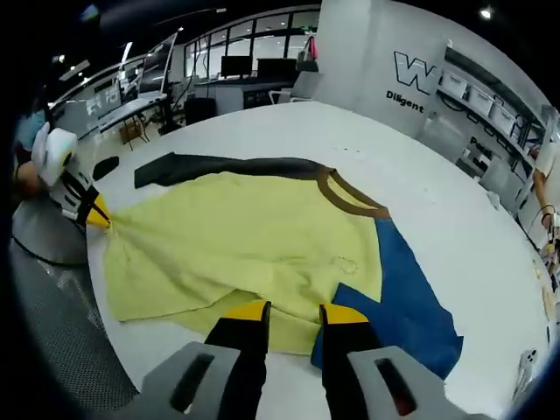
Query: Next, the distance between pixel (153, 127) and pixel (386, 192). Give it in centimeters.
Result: approx. 428.6cm
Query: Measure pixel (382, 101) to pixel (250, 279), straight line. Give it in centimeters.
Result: approx. 271.4cm
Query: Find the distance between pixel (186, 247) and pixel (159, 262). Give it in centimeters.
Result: approx. 4.1cm
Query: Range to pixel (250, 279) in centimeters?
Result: approx. 17.9cm
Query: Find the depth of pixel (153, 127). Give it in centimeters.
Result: approx. 269.6cm
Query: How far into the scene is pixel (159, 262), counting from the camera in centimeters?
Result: approx. 17.6cm
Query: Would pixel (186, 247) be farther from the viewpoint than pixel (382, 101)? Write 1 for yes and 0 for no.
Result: 0
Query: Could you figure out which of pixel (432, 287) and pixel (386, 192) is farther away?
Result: pixel (386, 192)
